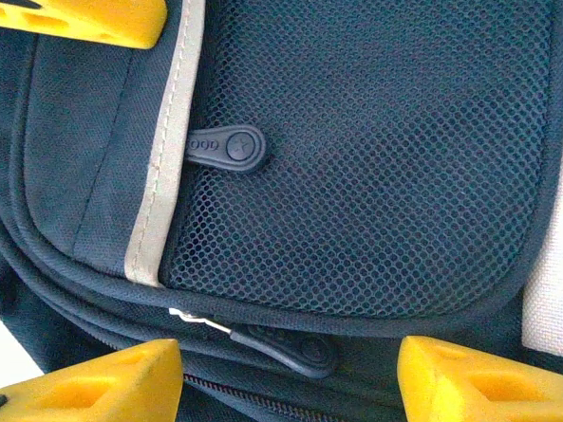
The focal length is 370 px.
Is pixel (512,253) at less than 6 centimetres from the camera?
No.
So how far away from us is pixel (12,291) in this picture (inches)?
5.6 inches.
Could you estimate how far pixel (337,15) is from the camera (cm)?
11.1 centimetres.
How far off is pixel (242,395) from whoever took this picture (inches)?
4.1 inches.
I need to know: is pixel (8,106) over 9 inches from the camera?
No.
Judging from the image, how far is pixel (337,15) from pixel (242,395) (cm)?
11.5 centimetres.
